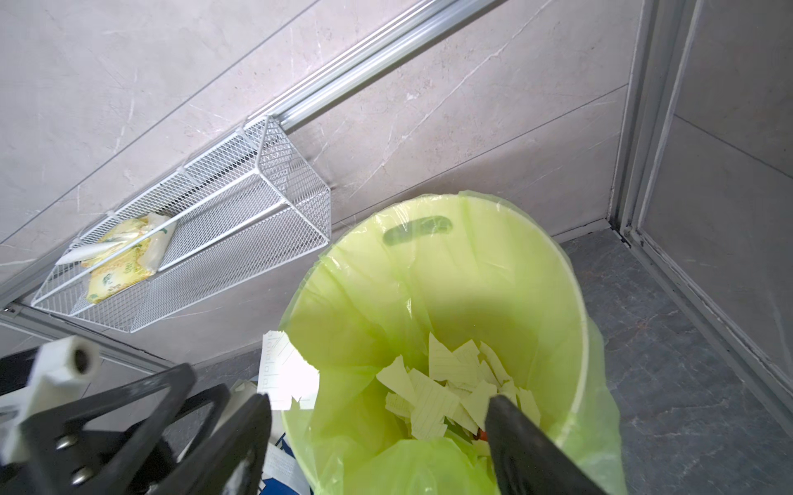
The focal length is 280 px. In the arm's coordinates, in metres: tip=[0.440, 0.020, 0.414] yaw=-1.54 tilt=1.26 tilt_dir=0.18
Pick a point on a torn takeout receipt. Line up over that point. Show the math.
Torn takeout receipt: at (287, 375)
Going straight down, the gripper lands at: (469, 466)
Error right in the picture: about -0.138 m
Error up in the picture: about 0.063 m
Picture right, in the arm's axes = (cos(yaw), sin(yaw)) = (cos(-1.54), sin(-1.54)) = (0.031, -1.000)
Picture up, in the arm's axes = (-sin(yaw), cos(yaw)) = (1.000, 0.031)
Move = error right * picture right + error up * picture up = -0.138 * (0.031, -1.000) + 0.063 * (1.000, 0.031) = (0.059, 0.140) m
New position = tip + move = (0.440, 0.020) + (0.059, 0.140) = (0.499, 0.160) m
Distance to move = sqrt(0.059^2 + 0.140^2) = 0.152 m
Lined up to begin with (within 0.02 m)? 0.152 >= 0.02, so no
